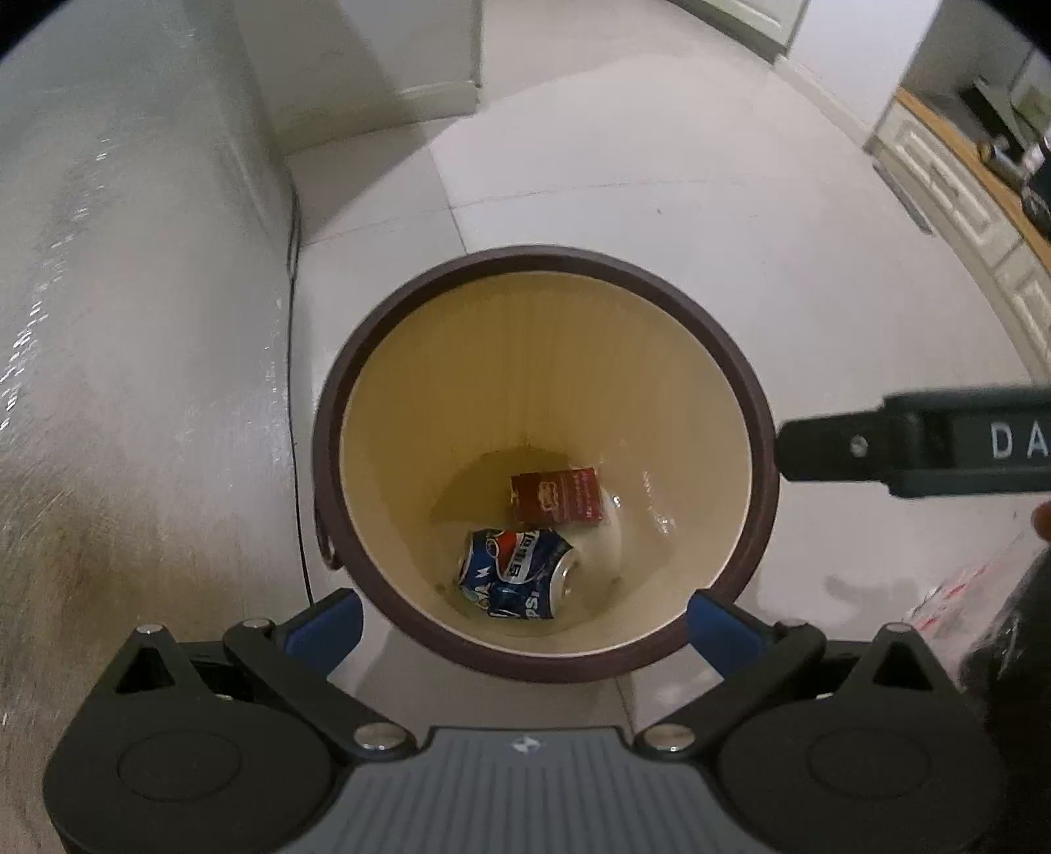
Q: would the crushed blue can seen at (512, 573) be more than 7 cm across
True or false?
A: True
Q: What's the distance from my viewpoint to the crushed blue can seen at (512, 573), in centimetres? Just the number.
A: 41.3
